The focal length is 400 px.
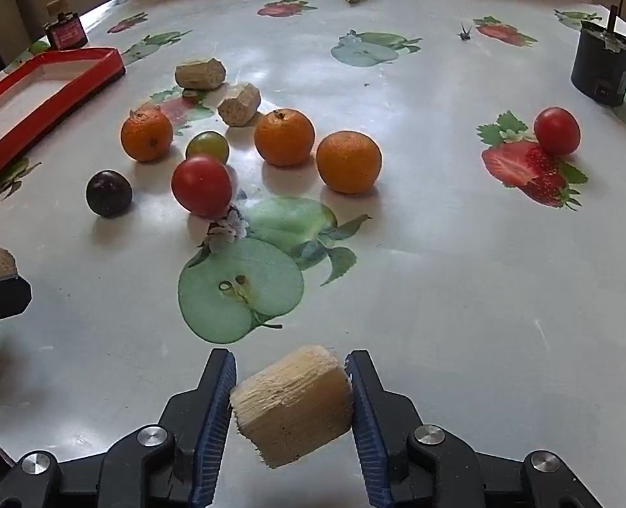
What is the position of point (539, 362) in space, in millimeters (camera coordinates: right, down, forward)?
(96, 45, 145)

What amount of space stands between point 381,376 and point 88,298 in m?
0.149

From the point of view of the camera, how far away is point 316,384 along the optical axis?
97mm

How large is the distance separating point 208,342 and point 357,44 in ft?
1.015

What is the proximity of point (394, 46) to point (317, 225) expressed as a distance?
0.237m

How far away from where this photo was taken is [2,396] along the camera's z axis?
145 millimetres

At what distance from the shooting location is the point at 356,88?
28.5 centimetres

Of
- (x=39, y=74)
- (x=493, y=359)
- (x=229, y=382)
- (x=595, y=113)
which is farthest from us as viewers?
(x=39, y=74)

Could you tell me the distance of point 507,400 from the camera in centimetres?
13.6

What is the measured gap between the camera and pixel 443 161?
22.5 cm

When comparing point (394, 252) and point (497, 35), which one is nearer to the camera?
point (394, 252)

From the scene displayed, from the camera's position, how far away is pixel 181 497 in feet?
0.201

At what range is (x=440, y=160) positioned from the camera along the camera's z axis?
0.226 m

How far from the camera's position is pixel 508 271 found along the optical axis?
0.174 meters

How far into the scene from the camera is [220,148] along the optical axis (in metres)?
0.221

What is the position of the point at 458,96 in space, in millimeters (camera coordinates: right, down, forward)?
(111, -119, 272)

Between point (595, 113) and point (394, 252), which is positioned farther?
point (595, 113)

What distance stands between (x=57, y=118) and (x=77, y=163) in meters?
0.094

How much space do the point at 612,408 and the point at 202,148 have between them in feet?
0.814

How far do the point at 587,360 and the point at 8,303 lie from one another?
262mm

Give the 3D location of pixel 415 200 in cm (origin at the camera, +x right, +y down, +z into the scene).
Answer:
(5.5, -2.8, 20.7)

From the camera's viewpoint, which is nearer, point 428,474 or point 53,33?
point 428,474

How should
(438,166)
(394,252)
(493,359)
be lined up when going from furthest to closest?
1. (438,166)
2. (394,252)
3. (493,359)
